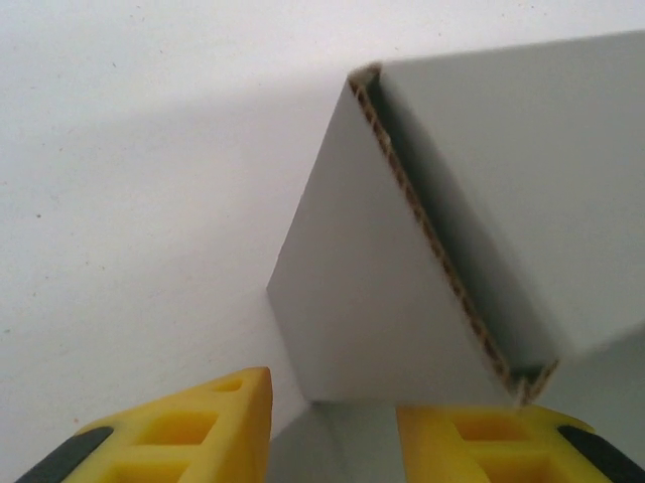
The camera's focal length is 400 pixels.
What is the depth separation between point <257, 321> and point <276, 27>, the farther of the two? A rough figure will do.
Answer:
roughly 2 inches
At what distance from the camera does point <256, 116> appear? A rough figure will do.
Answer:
roughly 7 inches
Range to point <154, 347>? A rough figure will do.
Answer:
roughly 5 inches
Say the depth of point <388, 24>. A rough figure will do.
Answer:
roughly 8 inches
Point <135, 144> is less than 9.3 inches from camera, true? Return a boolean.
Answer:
true
